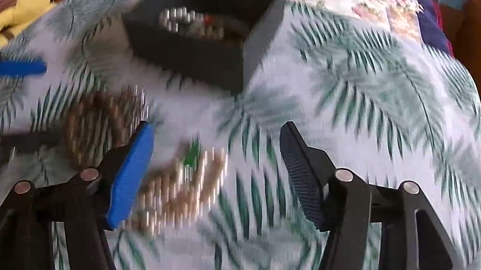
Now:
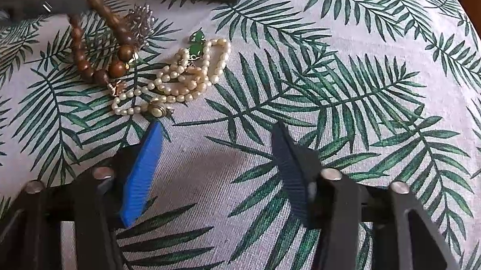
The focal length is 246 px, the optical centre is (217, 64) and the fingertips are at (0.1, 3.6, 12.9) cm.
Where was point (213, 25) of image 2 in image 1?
[213, 128]
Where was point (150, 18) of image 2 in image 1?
[145, 108]
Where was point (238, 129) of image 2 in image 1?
[223, 263]
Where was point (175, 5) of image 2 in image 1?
[173, 84]
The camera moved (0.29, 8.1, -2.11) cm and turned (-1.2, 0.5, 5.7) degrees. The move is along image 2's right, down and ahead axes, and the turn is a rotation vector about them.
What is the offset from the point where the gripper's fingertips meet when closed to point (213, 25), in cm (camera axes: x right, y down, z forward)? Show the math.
In image 1: (213, 128)
Lens distortion: small
Without the rotation = (213, 128) rotated by (1.2, -0.5, -5.7) degrees = (217, 123)
Disparity in y = 123 − 25 = 98 px
Pixels from centre = 123 − 64 = 59 px
Depth = (focal length × move down − pixels from centre × move ahead) / disparity = (246 × 8.1 − 59 × (-2.11)) / 98 = (1992.6 − (-124.49)) / 98 = 2117.09 / 98 = 21.6 cm
Right of the camera = (x − centre x) × depth / focal length = (213 − 217) × 21.6 / 246 = -0.4 cm
Down from the camera = (y − centre y) × depth / focal length = (25 − 64) × 21.6 / 246 = -3.4 cm
Offset = (right, down, depth) − fingertips = (-0.4, -3.4, 21.6) − (0.1, 3.6, 12.9) = (-0.5, -7.0, 8.7) cm
If I closed now, would that point be between the fingertips? no
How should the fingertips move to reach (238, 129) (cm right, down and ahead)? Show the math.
In image 1: (223, 263)
Lens distortion: too large to triangulate
Estimated depth ≈ 14.0 cm
Right of the camera = (x − centre x) × depth / focal length = (238 − 217) × 14.0 / 246 = 1.2 cm
Down from the camera = (y − centre y) × depth / focal length = (129 − 64) × 14.0 / 246 = 3.7 cm
Offset = (right, down, depth) − fingertips = (1.2, 3.7, 14.0) − (0.1, 3.6, 12.9) = (1.1, 0.1, 1.1) cm
If I closed now, would that point be between the fingertips? maybe
